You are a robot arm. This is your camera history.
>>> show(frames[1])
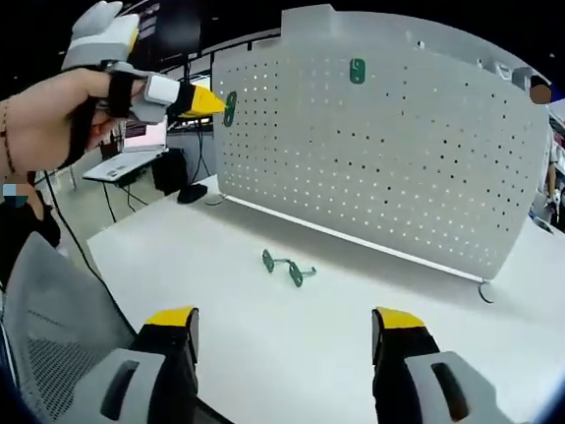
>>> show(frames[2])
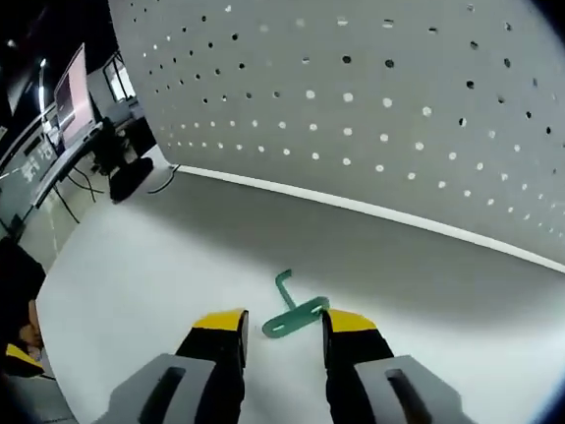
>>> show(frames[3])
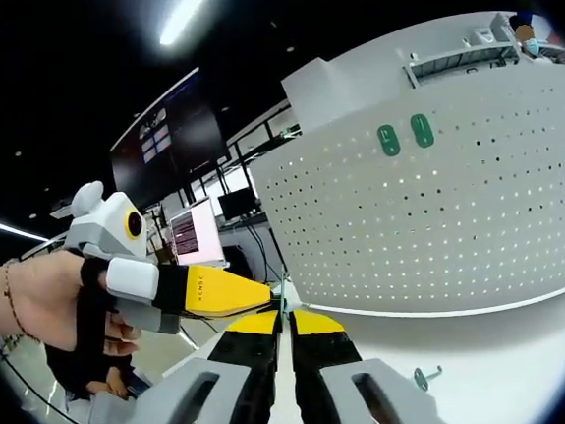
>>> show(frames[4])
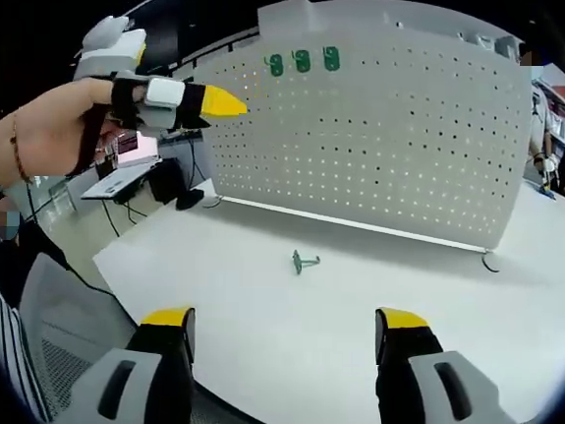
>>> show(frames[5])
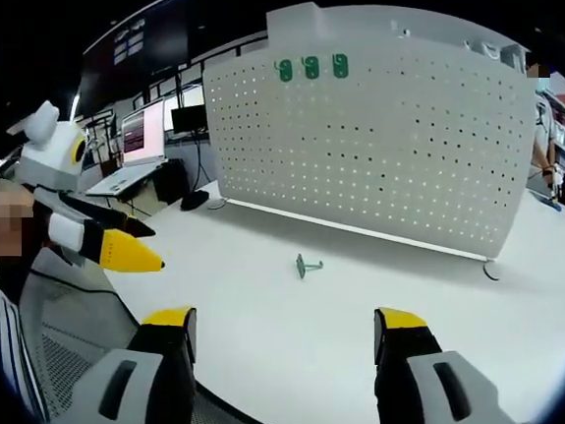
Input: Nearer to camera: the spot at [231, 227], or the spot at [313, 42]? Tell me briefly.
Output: The spot at [313, 42] is nearer the lens.
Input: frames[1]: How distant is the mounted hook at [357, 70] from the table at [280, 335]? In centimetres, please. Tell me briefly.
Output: They're about 39.9 cm apart.
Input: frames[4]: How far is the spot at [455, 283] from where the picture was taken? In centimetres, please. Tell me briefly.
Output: I'd say 23.3 cm.
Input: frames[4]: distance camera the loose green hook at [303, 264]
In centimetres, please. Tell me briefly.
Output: Somewhere near 33.0 cm.
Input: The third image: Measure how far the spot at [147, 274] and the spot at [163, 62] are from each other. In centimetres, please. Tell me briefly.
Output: approx 259.3 cm
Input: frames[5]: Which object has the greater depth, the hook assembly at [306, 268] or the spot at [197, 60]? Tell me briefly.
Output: The spot at [197, 60], by depth.
